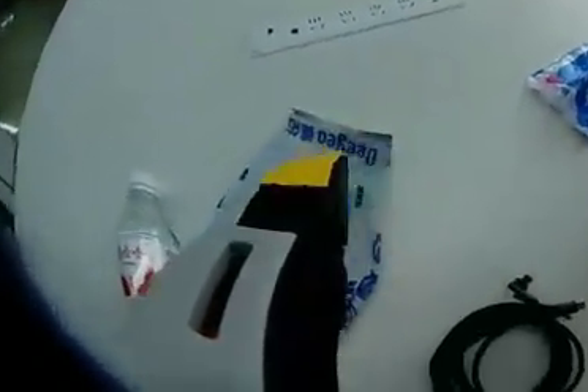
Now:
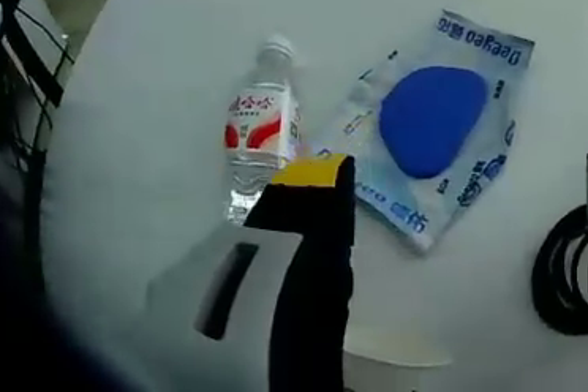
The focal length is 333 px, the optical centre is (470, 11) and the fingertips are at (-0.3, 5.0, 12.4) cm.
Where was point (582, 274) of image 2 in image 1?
[486, 372]
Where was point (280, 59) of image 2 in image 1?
[146, 198]
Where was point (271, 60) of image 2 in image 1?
[138, 200]
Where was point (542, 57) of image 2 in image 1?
[409, 144]
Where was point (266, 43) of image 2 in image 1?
[131, 183]
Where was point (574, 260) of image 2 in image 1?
[475, 360]
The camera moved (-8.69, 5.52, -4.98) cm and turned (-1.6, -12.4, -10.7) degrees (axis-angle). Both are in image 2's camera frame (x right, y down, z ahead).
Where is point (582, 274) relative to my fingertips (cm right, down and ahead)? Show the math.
Same point in image 1: (486, 372)
Lens distortion: too large to triangulate
Depth ≈ 17.6 cm
Right of the camera ≈ 8.1 cm
Down from the camera ≈ 19.2 cm
From the fingertips = (right, down, depth) − fingertips = (8.1, 19.2, 17.6) − (-0.3, 5.0, 12.4) = (8.4, 14.2, 5.2) cm
If I closed now, would that point be between the fingertips? no
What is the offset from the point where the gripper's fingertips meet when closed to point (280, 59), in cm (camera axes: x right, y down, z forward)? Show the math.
Same point in image 1: (146, 198)
Lens distortion: too large to triangulate
Depth ≈ 23.3 cm
Right of the camera ≈ -15.2 cm
Down from the camera ≈ 3.8 cm
From the fingertips = (right, down, depth) − fingertips = (-15.2, 3.8, 23.3) − (-0.3, 5.0, 12.4) = (-14.9, -1.2, 10.9) cm
If I closed now, would that point be between the fingertips? no
